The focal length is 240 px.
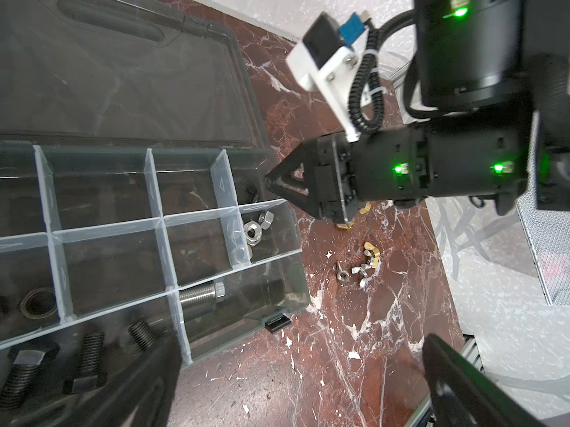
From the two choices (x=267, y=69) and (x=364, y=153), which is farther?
(x=267, y=69)

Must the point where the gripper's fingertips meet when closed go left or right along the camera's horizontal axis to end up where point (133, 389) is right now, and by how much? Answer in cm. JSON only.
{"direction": "left", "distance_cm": 5.0}

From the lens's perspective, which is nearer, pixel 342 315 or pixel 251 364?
pixel 251 364

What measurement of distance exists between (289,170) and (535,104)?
0.169 m

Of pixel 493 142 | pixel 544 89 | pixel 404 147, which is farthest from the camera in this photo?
pixel 404 147

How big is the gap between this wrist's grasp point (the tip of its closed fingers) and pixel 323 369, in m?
0.309

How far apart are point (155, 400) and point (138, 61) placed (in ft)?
1.135

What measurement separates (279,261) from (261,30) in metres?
0.382

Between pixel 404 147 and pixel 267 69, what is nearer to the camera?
pixel 404 147

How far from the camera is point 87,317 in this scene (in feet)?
0.609

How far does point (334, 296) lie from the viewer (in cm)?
39.2

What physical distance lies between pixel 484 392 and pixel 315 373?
0.327 m

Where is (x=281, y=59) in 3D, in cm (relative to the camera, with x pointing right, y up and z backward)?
(-0.4, 26.5, -44.3)

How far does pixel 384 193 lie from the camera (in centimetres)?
18.5

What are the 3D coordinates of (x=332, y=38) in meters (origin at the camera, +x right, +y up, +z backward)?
(0.036, 0.120, -0.173)

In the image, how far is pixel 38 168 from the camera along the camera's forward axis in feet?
0.623

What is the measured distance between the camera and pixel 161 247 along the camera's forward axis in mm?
249

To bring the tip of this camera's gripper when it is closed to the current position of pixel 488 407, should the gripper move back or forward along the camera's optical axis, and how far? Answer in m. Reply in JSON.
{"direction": "back", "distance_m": 0.034}

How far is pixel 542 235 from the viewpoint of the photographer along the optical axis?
427 mm

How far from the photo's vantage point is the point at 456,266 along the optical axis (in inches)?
25.14

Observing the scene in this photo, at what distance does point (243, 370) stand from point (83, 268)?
0.641ft

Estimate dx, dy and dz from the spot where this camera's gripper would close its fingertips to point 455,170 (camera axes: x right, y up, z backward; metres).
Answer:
(0.107, 0.077, -0.057)

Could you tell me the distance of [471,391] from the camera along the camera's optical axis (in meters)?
0.066

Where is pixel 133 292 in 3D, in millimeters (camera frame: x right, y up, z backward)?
(-149, -73, -252)

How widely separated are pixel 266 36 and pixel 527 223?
1.985 ft

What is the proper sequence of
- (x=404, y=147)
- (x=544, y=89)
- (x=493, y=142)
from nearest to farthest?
(x=544, y=89), (x=493, y=142), (x=404, y=147)

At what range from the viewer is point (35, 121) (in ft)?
0.797
